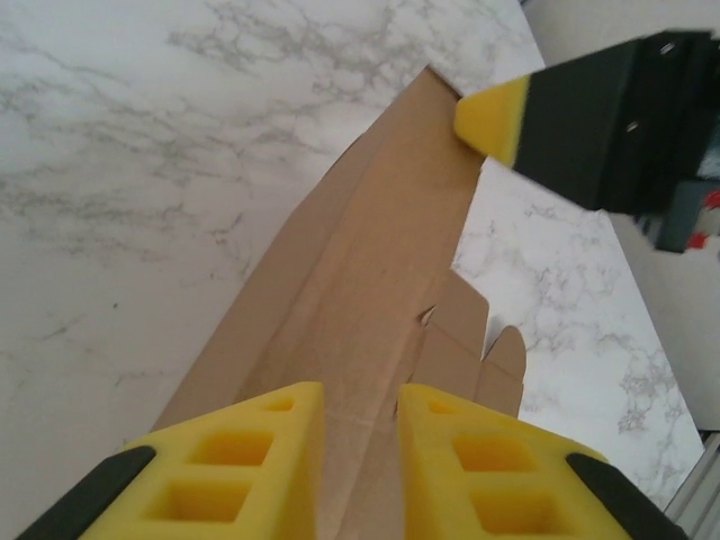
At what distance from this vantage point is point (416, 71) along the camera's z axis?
1.528 ft

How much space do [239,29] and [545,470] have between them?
15.09 inches

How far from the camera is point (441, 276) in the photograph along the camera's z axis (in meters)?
0.16

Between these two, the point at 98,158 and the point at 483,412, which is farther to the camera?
the point at 98,158

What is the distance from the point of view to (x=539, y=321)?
0.46m

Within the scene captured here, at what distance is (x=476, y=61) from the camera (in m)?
0.54

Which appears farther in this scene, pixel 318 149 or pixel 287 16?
pixel 287 16

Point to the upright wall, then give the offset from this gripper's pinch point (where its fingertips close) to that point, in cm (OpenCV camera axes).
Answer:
(372, 259), offset (0.4, -3.3, 5.3)

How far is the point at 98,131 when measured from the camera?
26.7cm

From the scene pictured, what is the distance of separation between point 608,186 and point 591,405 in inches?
14.98

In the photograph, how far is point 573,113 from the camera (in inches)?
6.18

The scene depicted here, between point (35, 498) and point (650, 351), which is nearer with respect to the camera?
point (35, 498)

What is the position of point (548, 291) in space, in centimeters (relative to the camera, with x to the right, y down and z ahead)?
(20.9, 2.6, 48.2)

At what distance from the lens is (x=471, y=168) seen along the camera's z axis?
19.4cm

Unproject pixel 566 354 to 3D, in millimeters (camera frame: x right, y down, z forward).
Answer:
(221, 92, 467)

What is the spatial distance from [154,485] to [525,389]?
0.41 m

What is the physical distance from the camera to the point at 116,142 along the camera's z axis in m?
0.27

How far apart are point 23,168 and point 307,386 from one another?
0.24 m
